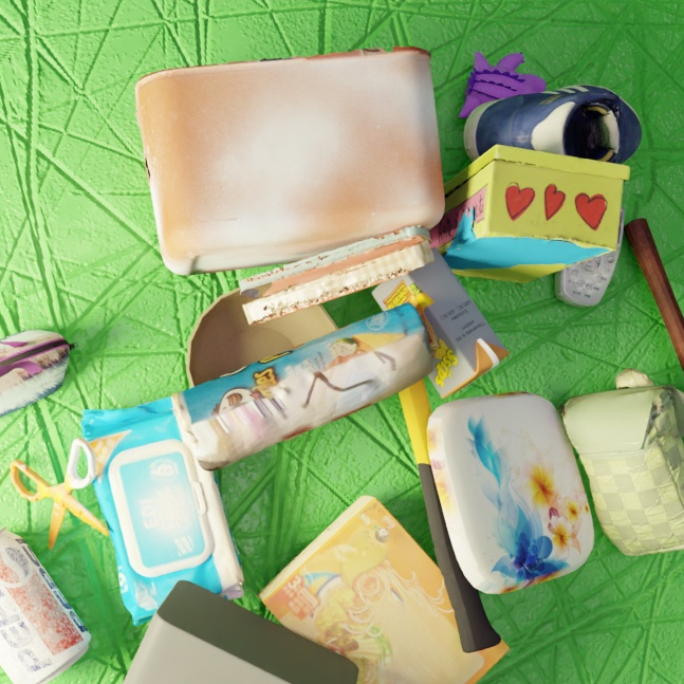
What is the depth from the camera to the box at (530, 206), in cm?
89.0
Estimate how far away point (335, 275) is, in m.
0.831
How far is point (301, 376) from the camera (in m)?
0.820
